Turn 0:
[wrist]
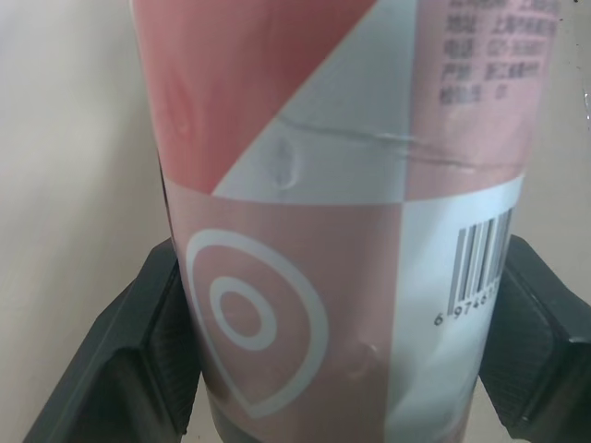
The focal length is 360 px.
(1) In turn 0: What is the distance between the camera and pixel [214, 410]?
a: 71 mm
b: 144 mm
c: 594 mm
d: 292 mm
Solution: a
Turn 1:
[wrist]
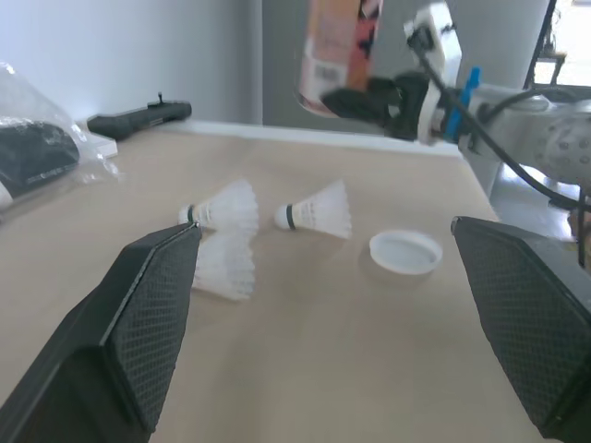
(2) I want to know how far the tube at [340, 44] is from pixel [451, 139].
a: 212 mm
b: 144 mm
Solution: b
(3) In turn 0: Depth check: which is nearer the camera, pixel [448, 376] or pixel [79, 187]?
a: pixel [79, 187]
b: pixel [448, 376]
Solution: b
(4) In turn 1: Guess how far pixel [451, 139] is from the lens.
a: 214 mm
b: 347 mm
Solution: b
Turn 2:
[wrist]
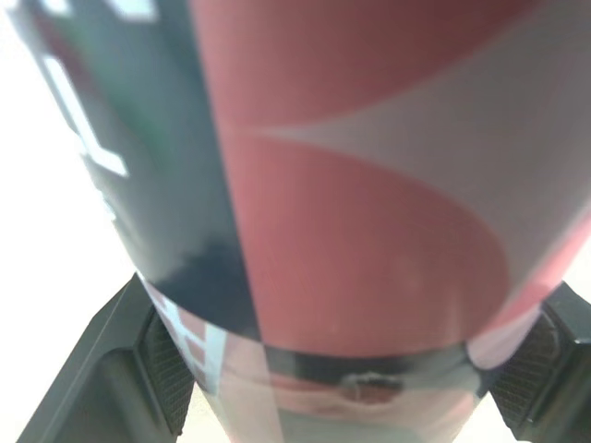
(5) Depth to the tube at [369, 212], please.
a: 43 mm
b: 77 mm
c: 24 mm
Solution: a
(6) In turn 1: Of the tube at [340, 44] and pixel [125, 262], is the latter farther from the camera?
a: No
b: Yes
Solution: a
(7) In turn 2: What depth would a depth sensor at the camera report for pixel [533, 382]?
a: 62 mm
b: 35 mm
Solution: a
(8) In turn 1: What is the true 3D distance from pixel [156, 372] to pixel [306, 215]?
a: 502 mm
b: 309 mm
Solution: b
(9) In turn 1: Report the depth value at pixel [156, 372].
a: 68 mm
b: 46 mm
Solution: a
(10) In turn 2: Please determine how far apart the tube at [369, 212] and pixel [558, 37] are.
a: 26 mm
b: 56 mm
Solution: a
